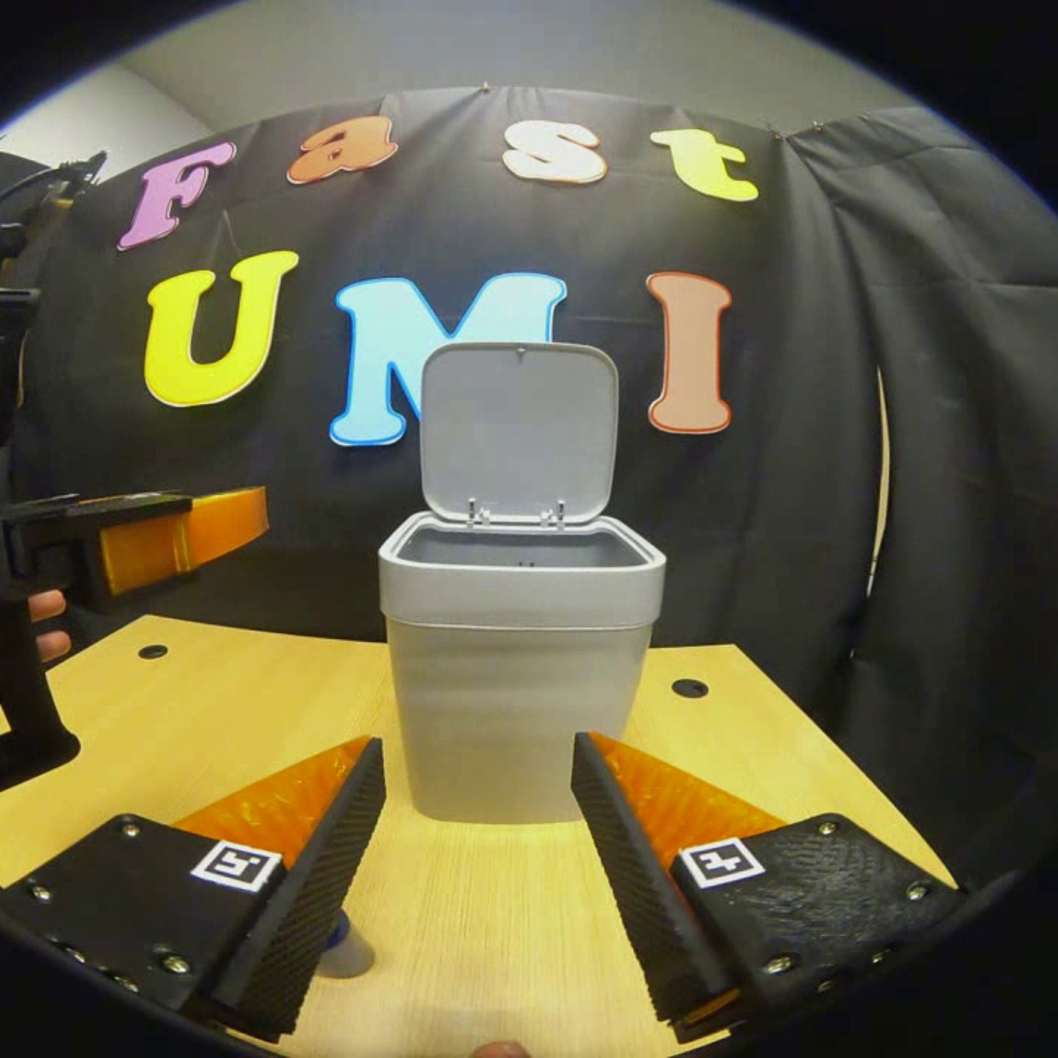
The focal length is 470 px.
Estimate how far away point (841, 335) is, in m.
0.565
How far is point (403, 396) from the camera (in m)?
0.637
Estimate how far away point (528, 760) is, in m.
0.310
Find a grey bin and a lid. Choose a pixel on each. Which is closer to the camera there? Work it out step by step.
Grey bin: at (522, 578), depth ≈ 26.4 cm
Lid: at (515, 394), depth ≈ 42.8 cm
Comparison: 26.4 < 42.8
Answer: grey bin
